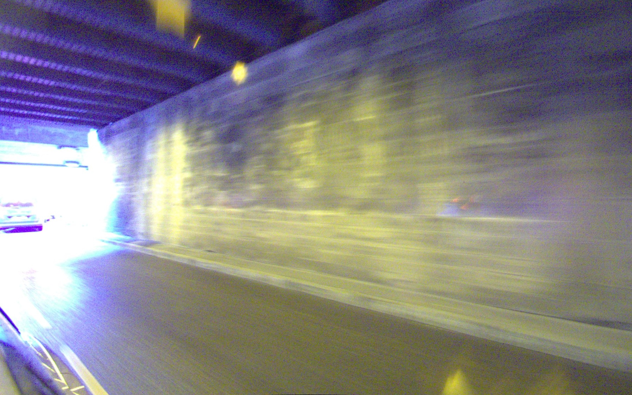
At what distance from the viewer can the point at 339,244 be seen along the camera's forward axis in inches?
215

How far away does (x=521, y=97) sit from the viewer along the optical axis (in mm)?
3826

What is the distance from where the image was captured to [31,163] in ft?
79.7

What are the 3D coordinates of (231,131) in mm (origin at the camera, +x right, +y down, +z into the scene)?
(-1888, -1513, 7830)

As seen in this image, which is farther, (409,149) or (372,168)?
(372,168)

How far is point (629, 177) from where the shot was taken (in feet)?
10.5

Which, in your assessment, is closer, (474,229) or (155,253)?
(474,229)

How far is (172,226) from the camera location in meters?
9.53

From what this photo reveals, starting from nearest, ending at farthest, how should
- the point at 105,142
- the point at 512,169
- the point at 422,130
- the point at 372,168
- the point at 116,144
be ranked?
1. the point at 512,169
2. the point at 422,130
3. the point at 372,168
4. the point at 116,144
5. the point at 105,142

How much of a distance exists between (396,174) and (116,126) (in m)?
12.6

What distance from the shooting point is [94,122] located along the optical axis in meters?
13.5

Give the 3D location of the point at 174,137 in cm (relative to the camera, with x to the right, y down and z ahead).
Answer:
(-401, -169, 966)

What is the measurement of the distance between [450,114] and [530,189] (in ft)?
4.33

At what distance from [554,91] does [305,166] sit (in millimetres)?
3777

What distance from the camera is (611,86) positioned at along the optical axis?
10.9 feet

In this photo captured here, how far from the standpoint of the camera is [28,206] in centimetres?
1569

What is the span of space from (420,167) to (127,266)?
11450 millimetres

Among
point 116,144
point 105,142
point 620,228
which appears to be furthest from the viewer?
point 105,142

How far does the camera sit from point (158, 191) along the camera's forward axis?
33.9 ft

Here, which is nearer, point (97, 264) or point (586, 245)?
point (586, 245)

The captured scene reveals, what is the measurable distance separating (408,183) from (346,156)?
3.88 ft

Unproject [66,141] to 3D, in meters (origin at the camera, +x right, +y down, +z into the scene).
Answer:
(-13.92, -3.06, 18.70)

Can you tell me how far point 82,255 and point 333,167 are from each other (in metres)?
8.44
